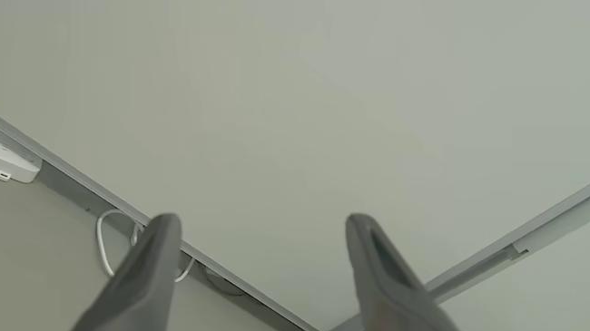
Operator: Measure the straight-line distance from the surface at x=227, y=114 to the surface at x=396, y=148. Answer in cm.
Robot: 26.7 cm.
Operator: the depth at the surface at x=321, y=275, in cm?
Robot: 84.4 cm.
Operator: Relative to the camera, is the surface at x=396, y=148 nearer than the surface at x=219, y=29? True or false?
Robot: False.
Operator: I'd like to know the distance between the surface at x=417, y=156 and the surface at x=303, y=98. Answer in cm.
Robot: 20.7 cm.
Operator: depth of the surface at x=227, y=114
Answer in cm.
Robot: 66.9 cm.
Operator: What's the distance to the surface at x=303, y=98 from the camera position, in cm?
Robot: 66.0 cm.
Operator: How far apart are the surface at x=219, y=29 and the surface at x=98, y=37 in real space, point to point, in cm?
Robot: 16.7 cm.
